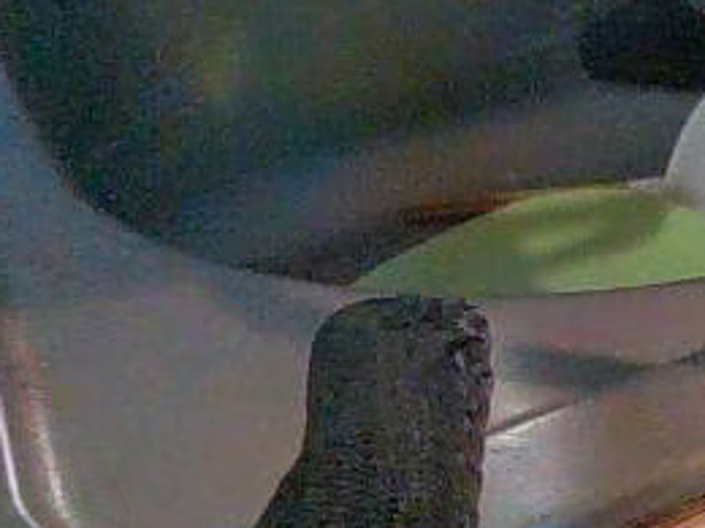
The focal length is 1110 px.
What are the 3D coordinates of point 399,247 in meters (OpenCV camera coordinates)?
(0.022, -0.006, 0.499)

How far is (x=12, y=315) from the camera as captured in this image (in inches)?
7.22

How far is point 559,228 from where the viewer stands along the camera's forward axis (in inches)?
18.60

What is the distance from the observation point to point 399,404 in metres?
0.082

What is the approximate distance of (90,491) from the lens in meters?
0.146

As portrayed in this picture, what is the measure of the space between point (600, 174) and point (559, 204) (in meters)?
0.055

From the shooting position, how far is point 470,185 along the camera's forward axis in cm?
53.3

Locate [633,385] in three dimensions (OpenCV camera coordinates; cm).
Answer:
(3.7, 1.6, 14.3)

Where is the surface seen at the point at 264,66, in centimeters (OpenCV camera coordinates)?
(-3.6, -8.3, 48.4)

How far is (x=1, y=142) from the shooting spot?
0.238m

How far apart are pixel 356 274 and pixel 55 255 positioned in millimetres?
298

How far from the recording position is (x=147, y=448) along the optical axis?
15.1 cm

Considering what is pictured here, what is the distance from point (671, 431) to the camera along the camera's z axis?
0.438ft

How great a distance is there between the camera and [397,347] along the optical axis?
0.090m
